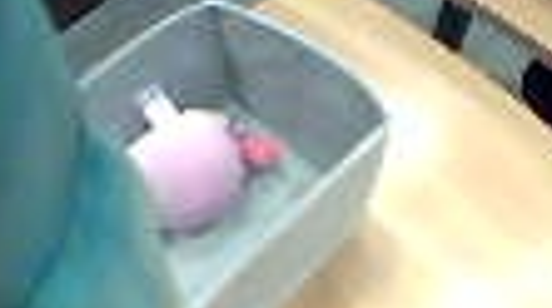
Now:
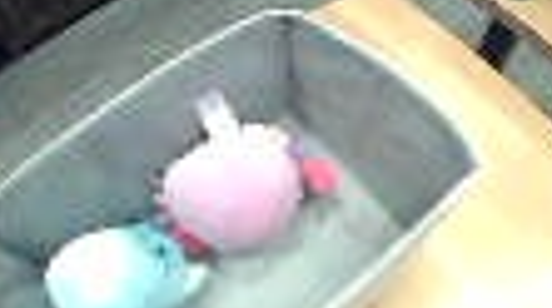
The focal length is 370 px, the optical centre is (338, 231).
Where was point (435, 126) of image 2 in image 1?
[353, 88]
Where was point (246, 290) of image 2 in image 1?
[202, 262]
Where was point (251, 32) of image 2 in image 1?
[181, 26]
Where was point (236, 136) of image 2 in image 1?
[176, 122]
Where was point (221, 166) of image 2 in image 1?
[161, 150]
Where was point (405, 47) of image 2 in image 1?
[347, 28]
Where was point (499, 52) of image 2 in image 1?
[456, 33]
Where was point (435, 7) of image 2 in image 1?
out of view
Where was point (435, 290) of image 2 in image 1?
[386, 254]
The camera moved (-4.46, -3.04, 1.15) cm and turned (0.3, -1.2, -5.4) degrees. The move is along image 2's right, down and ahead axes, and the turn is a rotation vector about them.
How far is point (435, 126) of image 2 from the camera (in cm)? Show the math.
In image 1: (353, 88)
Lens distortion: too large to triangulate
Depth ≈ 27.1 cm
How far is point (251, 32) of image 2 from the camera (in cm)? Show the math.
In image 1: (181, 26)
Lens distortion: too large to triangulate
Depth ≈ 29.9 cm
